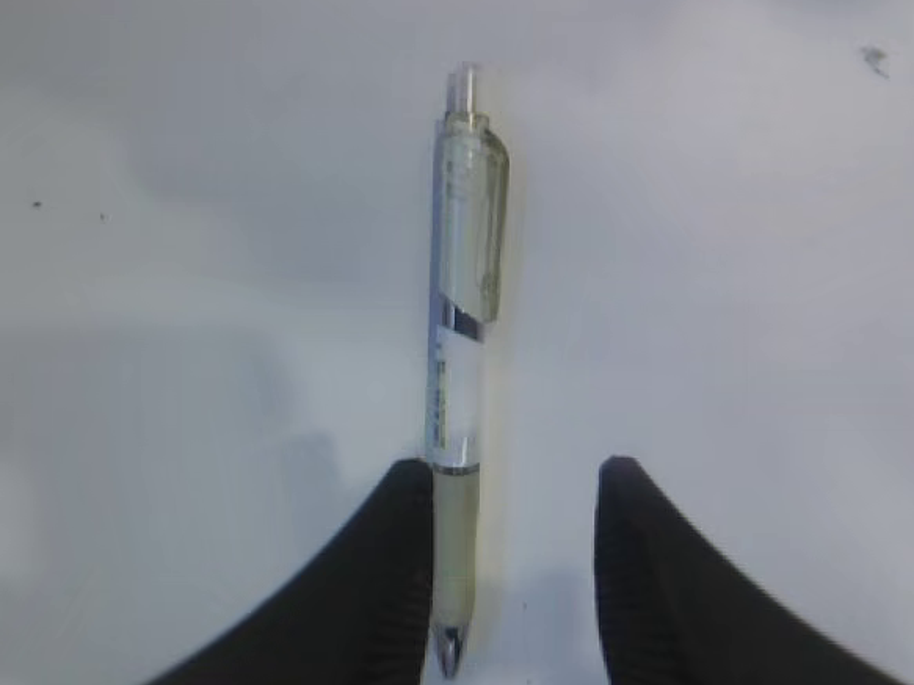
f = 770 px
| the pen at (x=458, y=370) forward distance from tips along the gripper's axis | 6 centimeters. |
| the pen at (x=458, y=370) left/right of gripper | Left. |
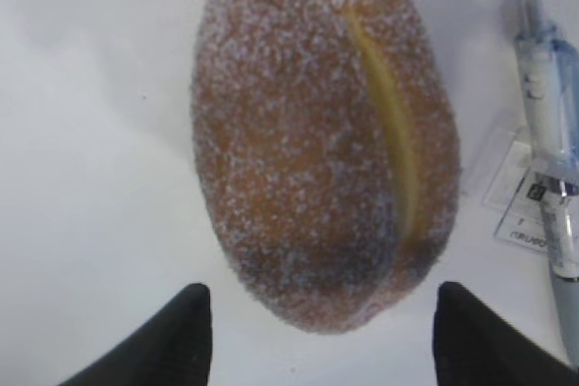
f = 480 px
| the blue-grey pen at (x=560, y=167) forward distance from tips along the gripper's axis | 5 centimeters. |
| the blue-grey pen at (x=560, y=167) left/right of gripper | Right. |
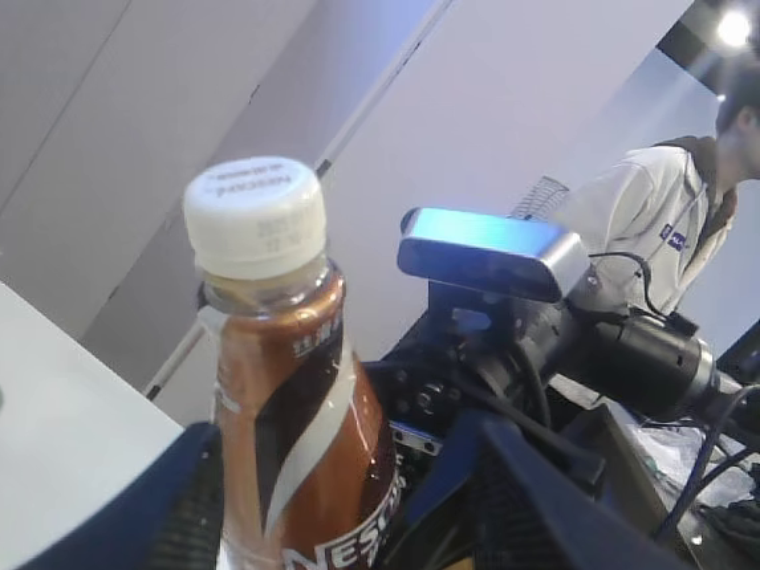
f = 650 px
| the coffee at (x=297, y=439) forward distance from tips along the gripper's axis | 3 centimeters. |
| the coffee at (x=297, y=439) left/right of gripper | Left. |
